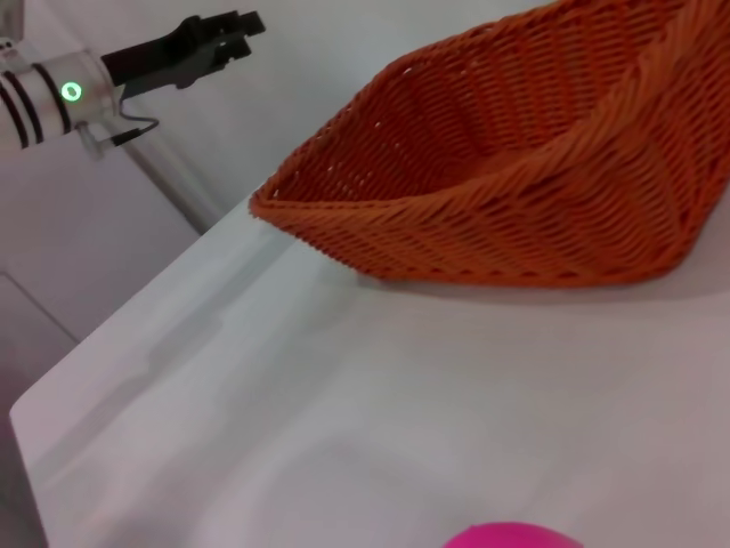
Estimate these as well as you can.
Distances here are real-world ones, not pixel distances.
point-to-point distance the point at <46, 292>–the point at <107, 274> ... 14.3 centimetres
real distance the point at <130, 239> to the point at <353, 351> ... 143.7 centimetres
distance camera to the point at <269, 97> ... 115.2 centimetres
the point at <617, 106>/the point at <130, 239> closer to camera ... the point at <617, 106>
the point at <46, 292> depth from viewpoint ... 166.7 centimetres
the point at <341, 161> depth (from camera) ... 51.4 centimetres
Euclidean distance the point at <617, 106> to the point at <341, 161> ... 27.7 centimetres
depth of the point at <353, 351> ... 43.9 centimetres
